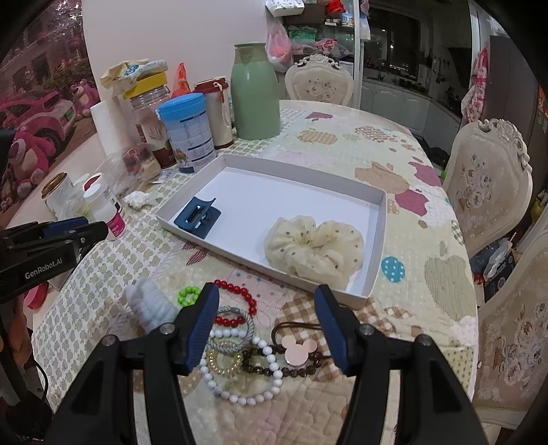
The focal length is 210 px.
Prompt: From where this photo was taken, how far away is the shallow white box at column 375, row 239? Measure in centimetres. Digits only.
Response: 28

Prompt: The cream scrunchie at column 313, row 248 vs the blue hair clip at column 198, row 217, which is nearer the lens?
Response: cream scrunchie

